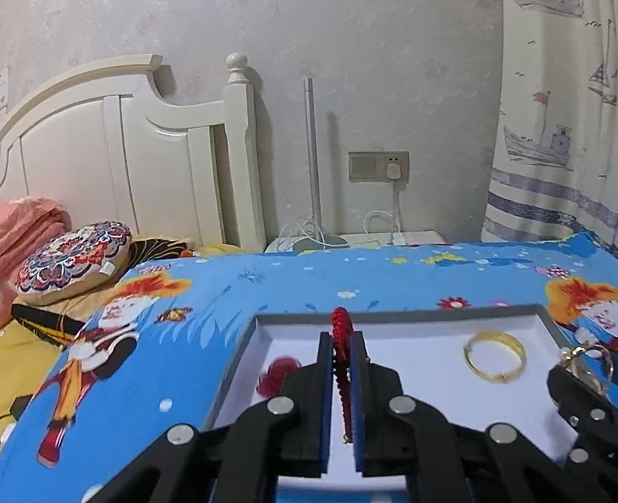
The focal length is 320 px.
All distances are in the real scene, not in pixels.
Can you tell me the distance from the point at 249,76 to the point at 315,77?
0.19 m

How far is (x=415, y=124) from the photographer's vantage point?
0.84 metres

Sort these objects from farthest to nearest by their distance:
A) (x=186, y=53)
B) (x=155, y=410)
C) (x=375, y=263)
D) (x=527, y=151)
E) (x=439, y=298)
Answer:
(x=186, y=53) → (x=527, y=151) → (x=375, y=263) → (x=439, y=298) → (x=155, y=410)

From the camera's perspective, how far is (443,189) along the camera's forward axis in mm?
910

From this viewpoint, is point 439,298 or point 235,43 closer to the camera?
point 439,298

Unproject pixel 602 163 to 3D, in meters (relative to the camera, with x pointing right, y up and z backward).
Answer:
(0.524, 0.169, -0.391)

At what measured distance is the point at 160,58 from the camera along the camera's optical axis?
0.79 m

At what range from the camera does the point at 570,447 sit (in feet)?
0.47

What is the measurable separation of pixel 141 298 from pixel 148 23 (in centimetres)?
93.5

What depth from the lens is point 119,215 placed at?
99.0cm

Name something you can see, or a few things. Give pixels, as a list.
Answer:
- red cord bracelet (341, 337)

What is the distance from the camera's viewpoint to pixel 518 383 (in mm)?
215

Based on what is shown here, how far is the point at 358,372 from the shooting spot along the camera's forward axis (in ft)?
0.29

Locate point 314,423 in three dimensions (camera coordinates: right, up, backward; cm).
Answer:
(0.0, -4.1, -6.9)

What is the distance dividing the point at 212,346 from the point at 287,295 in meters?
0.11

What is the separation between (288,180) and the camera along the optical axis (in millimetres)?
941

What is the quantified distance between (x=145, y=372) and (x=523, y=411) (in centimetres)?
34.1

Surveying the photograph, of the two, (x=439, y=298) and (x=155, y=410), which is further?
(x=439, y=298)
